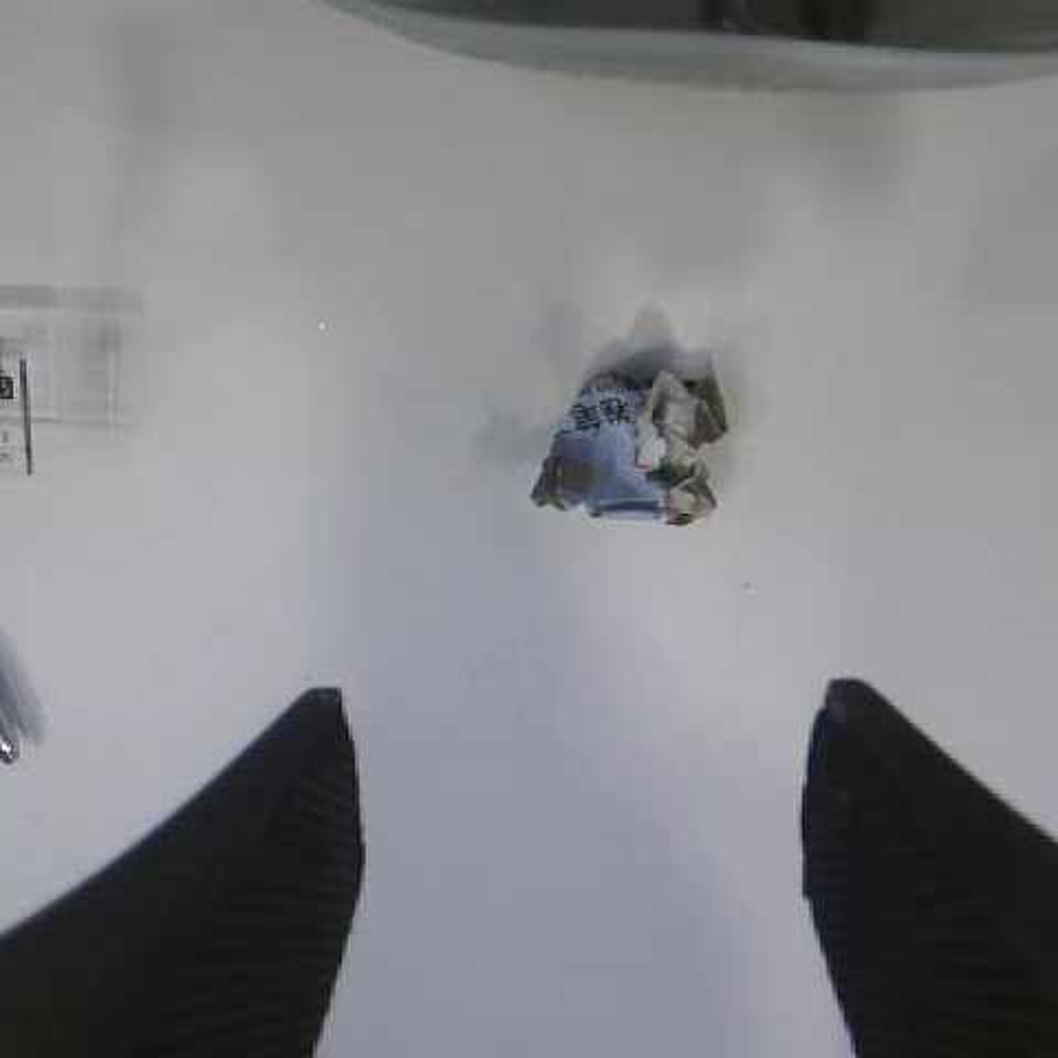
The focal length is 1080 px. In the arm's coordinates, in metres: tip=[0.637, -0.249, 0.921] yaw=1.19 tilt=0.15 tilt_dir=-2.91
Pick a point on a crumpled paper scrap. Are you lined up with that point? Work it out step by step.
Crumpled paper scrap: at (631, 441)
Going straight down, the gripper lands at: (610, 446)
Gap right in the picture ≈ 0.005 m
Gap up in the picture ≈ 0.002 m
Picture right, in the arm's axes = (cos(yaw), sin(yaw)) = (cos(1.19), sin(1.19)) = (0.372, 0.928)
Picture up, in the arm's axes = (-sin(yaw), cos(yaw)) = (-0.928, 0.372)
Move = gap right · picture right + gap up · picture up = 0.005 · (0.372, 0.928) + 0.002 · (-0.928, 0.372) = (0.000, 0.005) m
New position = tip + move = (0.637, -0.249) + (0.000, 0.005) = (0.637, -0.244) m
Length of the move = √(0.000² + 0.005²) = 0.005 m
Lined up (within 0.02 m)? 0.005 < 0.02, so yes
